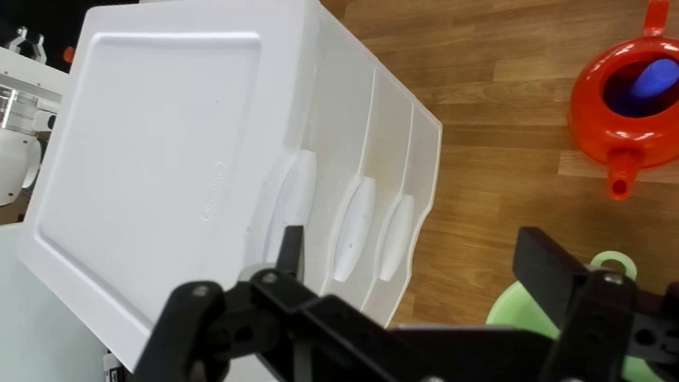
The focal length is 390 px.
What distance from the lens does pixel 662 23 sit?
0.328 meters

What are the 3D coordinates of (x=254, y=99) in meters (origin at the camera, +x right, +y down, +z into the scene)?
(-0.055, -0.060, 0.252)

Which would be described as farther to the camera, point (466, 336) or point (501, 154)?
point (501, 154)

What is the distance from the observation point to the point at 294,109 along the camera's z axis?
0.773ft

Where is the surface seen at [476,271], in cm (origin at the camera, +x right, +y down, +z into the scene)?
(15.7, 9.1, 44.8)

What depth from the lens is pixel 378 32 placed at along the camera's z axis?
58.9cm

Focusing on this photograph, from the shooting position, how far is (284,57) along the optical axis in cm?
24.2

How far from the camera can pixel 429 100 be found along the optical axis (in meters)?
0.520

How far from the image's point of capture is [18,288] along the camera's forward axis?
484 millimetres

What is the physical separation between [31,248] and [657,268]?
615 mm

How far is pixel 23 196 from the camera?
0.688 meters

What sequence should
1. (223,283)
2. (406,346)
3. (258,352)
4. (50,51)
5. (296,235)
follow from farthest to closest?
(50,51) → (223,283) → (296,235) → (258,352) → (406,346)

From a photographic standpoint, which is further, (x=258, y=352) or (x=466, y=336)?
(x=258, y=352)

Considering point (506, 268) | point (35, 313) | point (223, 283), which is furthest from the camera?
point (35, 313)

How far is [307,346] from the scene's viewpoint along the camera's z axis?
0.094 m

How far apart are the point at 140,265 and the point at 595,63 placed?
0.422 m

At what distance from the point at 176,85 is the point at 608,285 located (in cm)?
31.5

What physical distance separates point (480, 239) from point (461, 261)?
0.113ft

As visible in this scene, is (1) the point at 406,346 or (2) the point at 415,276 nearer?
(1) the point at 406,346

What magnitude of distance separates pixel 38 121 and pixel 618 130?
80.6 centimetres

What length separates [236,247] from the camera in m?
0.239

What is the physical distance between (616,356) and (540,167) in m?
0.392

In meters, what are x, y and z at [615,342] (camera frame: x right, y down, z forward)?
(0.059, 0.032, 0.084)
